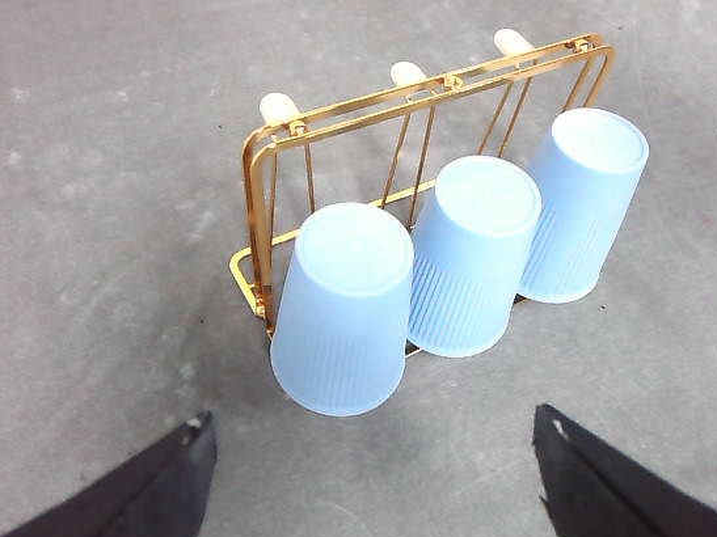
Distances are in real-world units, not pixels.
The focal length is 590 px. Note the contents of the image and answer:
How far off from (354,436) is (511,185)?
0.19 metres

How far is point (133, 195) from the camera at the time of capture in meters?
0.47

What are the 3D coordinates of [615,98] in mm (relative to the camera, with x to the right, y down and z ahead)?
(258, -171, 598)

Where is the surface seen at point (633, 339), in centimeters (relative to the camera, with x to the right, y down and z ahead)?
(21.1, 5.5, 45.0)

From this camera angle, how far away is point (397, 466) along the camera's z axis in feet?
1.25

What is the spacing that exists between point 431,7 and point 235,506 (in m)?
0.53

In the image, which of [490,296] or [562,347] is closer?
[490,296]

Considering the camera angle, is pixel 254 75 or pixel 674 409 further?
pixel 254 75

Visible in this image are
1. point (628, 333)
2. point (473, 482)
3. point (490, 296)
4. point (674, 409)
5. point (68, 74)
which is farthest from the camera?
point (68, 74)

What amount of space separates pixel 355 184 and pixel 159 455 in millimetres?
416

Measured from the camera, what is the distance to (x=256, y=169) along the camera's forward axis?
0.939ft

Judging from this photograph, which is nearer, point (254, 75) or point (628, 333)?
point (628, 333)

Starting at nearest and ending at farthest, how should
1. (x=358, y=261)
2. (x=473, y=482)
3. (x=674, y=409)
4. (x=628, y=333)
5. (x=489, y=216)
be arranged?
(x=358, y=261), (x=489, y=216), (x=473, y=482), (x=674, y=409), (x=628, y=333)

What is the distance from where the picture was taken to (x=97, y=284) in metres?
0.43

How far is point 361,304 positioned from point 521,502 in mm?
198

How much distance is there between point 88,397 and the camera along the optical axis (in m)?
0.38

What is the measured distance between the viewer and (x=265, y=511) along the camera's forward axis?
357mm

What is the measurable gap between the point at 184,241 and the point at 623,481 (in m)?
0.41

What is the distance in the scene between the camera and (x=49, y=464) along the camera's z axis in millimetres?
359

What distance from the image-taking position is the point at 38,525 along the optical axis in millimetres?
81

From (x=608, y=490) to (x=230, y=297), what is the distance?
14.52 inches

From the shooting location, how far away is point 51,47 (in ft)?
1.79

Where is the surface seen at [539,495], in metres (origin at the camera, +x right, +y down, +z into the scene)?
(0.117, 0.147, 0.379)
